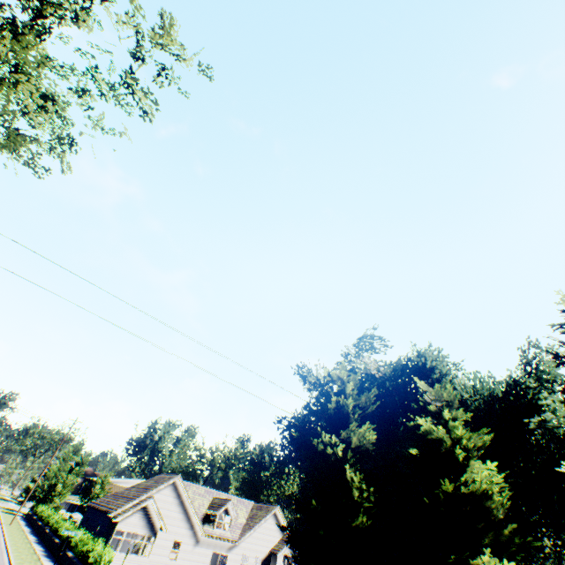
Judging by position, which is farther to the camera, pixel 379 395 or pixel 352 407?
pixel 379 395

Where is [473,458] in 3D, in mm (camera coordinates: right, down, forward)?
(5087, 4688, 7520)

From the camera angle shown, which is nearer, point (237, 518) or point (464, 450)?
point (464, 450)

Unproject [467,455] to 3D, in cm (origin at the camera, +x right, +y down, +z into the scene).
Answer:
(514, 482, 785)

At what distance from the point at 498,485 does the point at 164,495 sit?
34.7 m

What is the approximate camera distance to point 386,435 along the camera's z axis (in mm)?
13531

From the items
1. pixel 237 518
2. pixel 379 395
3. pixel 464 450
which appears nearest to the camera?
pixel 464 450

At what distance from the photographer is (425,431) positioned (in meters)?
8.12

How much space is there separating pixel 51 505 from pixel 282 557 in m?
36.7

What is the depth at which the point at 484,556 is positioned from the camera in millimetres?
6258

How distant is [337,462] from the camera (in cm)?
983

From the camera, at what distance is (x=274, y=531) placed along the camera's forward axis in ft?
120

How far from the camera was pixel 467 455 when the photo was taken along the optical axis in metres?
7.85

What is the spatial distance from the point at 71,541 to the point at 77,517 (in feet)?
130

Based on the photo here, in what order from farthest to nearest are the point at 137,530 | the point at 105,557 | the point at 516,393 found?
the point at 137,530, the point at 105,557, the point at 516,393

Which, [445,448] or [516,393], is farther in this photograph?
[516,393]

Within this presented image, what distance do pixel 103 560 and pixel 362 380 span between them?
71.2 ft

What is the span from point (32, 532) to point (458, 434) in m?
46.7

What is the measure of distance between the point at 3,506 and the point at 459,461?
251ft

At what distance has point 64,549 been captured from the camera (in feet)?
54.3

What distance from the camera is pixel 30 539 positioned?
27562mm

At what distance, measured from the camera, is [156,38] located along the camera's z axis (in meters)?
10.4

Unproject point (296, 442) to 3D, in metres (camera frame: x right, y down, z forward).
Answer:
(0.70, 8.24, 14.53)
